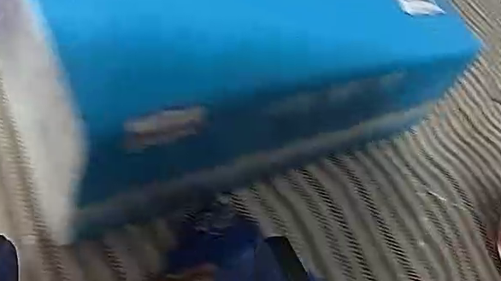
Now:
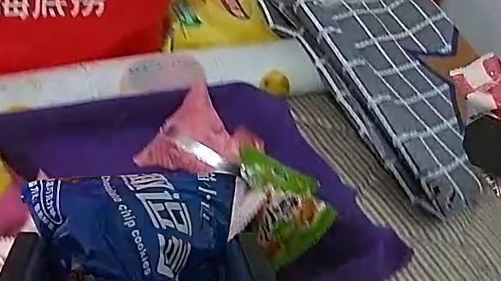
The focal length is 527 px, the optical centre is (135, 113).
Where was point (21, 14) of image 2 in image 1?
out of view
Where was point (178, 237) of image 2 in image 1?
moved
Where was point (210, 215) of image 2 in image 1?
moved
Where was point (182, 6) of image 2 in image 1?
out of view
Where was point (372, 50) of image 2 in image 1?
out of view
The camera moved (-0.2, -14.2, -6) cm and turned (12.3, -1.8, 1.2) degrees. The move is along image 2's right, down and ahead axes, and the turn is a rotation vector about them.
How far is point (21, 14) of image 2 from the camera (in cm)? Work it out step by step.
In image 1: out of view, so can't triangulate
Depth ~ 42.2 cm
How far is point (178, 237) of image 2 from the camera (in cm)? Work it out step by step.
In image 1: it moved, so can't triangulate
Depth ~ 11.0 cm
